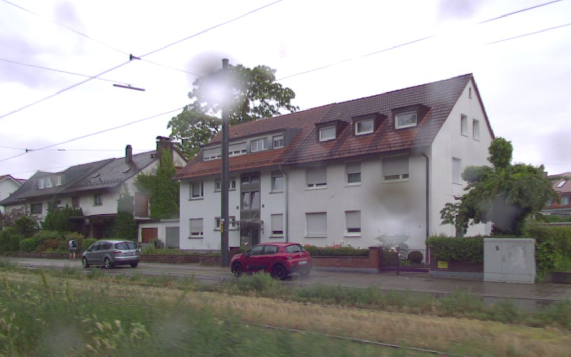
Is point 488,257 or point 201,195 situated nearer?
point 488,257

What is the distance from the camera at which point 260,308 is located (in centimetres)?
1198

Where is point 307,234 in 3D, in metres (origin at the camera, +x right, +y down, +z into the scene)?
(1.40, 3.36, 31.78)

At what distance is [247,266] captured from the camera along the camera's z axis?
22161mm

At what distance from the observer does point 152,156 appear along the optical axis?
5264 cm

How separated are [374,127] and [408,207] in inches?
225

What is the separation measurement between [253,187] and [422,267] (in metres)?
14.2

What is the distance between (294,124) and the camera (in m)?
38.3

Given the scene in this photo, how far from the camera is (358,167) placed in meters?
29.6

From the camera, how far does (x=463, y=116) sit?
29474 millimetres

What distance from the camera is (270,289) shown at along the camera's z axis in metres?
14.7

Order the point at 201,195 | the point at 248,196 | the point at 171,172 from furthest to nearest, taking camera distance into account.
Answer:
the point at 171,172 > the point at 201,195 > the point at 248,196

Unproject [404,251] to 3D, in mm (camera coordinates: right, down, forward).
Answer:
(6226, 3685, 26409)

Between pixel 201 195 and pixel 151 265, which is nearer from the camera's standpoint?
pixel 151 265

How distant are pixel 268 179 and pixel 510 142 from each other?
1720 centimetres

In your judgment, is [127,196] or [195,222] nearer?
[195,222]

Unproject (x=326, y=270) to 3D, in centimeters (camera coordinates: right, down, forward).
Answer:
(194, 422, 2403)

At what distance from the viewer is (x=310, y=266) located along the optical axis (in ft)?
70.3

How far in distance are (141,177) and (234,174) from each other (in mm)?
16432

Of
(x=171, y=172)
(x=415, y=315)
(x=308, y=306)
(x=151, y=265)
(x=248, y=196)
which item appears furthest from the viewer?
(x=171, y=172)

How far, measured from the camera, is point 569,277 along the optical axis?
1691 cm

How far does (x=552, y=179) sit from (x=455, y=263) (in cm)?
457

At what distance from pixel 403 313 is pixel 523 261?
8512 millimetres
